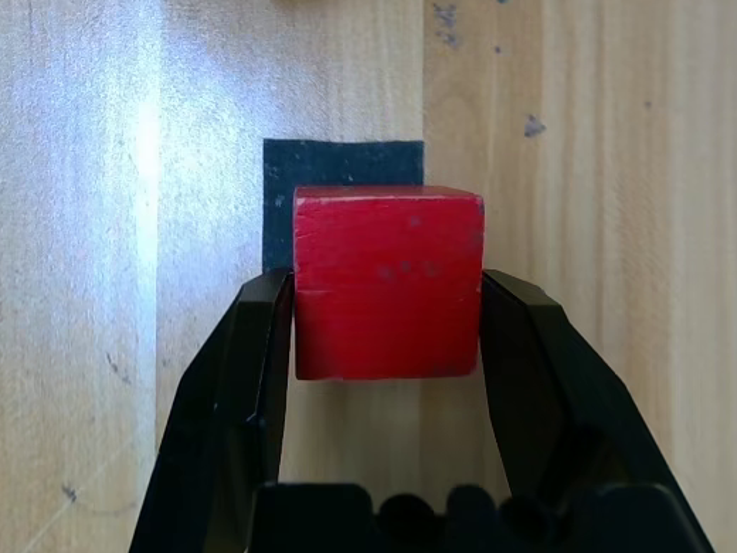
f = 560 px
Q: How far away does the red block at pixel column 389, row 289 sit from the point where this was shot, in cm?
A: approximately 11.4 centimetres
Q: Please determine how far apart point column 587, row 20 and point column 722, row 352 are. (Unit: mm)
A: approximately 114 millimetres
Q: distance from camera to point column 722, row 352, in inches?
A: approximately 7.2 inches
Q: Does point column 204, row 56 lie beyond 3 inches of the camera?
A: yes
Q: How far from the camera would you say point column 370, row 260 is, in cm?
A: approximately 11.3 centimetres
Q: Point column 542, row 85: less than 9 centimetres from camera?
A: no
